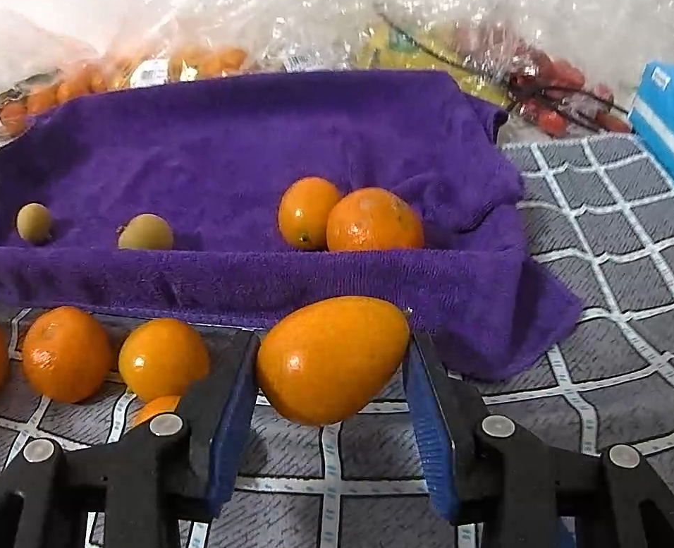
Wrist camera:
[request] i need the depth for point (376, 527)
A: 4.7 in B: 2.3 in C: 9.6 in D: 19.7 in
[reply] A
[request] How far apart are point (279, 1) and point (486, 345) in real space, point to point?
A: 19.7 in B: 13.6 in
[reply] B
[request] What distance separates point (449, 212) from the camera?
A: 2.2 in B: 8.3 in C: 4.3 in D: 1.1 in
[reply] B
